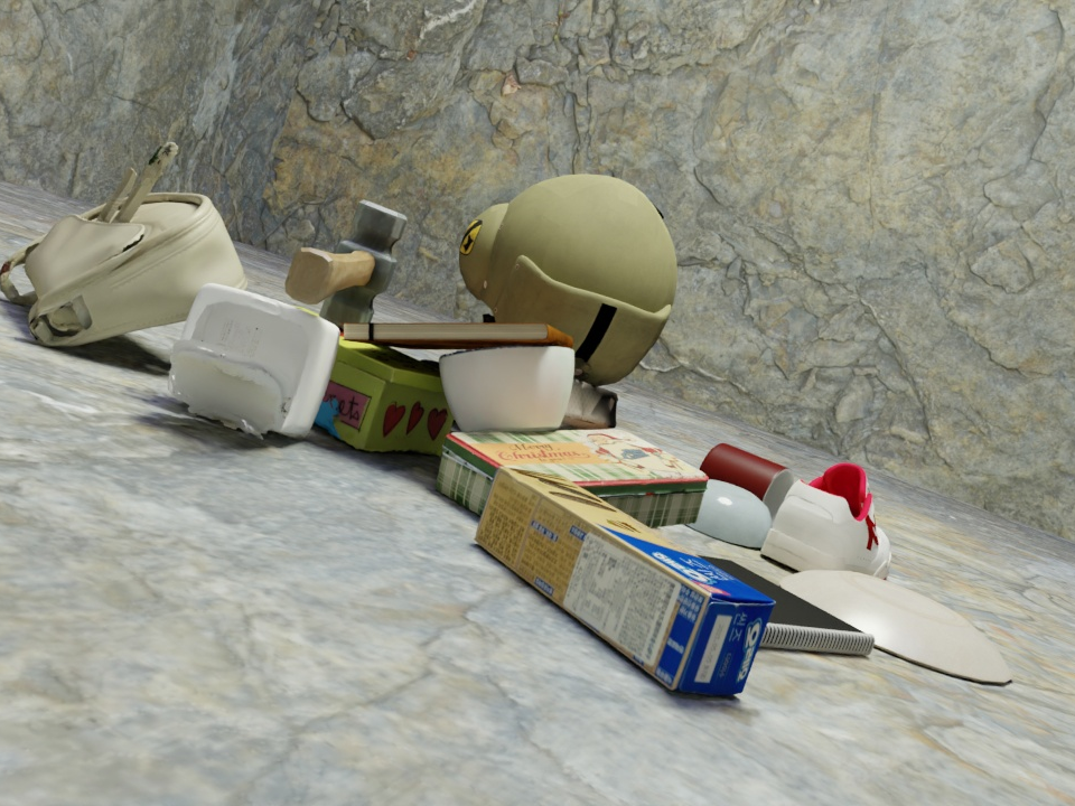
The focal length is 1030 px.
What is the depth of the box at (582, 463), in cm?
81.3
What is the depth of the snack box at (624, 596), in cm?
60.5
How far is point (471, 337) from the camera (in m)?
0.902
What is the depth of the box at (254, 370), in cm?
74.4
